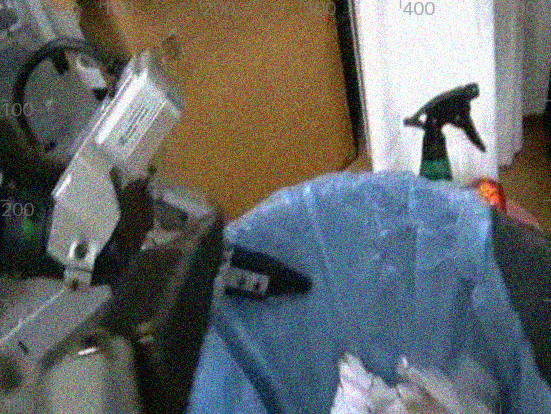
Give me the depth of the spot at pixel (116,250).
21.6 cm.
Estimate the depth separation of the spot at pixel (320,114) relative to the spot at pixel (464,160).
19.2 cm.
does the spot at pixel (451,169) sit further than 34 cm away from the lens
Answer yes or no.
Yes.
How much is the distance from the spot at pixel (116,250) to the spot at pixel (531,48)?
71.7 cm.
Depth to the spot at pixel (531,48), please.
67.7 cm.
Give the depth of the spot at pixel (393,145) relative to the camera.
64.7 cm.
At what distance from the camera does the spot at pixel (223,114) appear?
69.0 cm.
